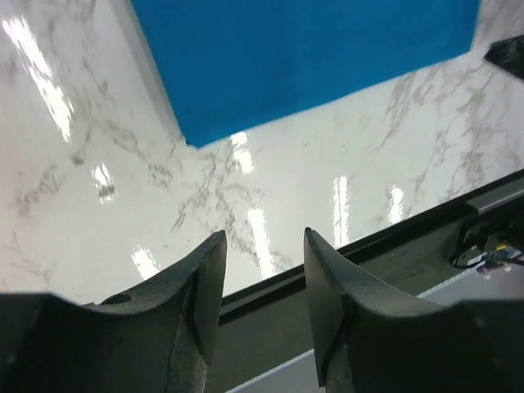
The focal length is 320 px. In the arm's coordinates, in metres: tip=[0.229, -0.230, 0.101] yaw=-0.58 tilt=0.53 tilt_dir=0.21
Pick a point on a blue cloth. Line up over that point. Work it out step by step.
Blue cloth: pixel (242, 65)
Spot straight below the gripper: (214, 165)
Error right in the picture ≈ 0.019 m
Error up in the picture ≈ 0.065 m
Picture right, in the arm's axes = (cos(yaw), sin(yaw)) = (cos(-0.58), sin(-0.58)) = (0.836, -0.548)
Picture up, in the arm's axes = (-sin(yaw), cos(yaw)) = (0.548, 0.836)
Move = error right × picture right + error up × picture up = 0.019 × (0.836, -0.548) + 0.065 × (0.548, 0.836) = (0.052, 0.044) m
Goal = tip + move = (0.229, -0.230) + (0.052, 0.044) = (0.281, -0.186) m
Length of the move = √(0.052² + 0.044²) = 0.068 m
Lined up to begin with (within 0.02 m)? 0.068 ≥ 0.02, so no
